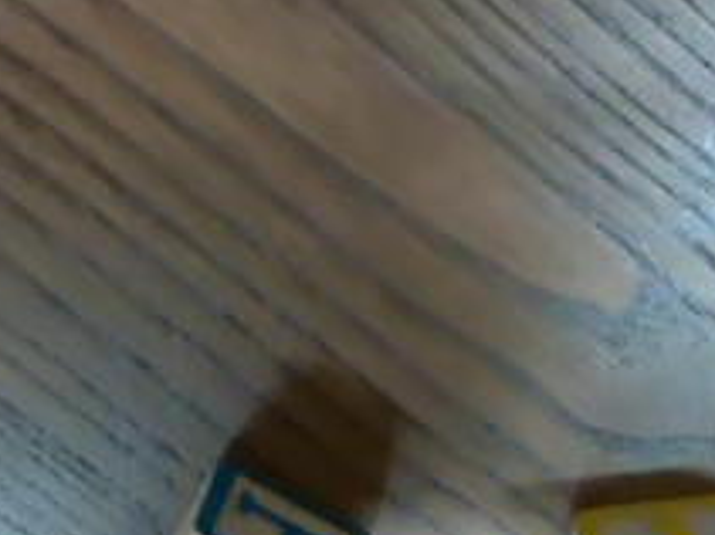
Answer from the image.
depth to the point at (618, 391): 17.9 cm
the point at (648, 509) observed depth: 18.0 cm
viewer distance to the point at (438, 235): 17.6 cm
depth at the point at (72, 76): 17.3 cm
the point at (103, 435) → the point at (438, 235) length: 6.6 cm
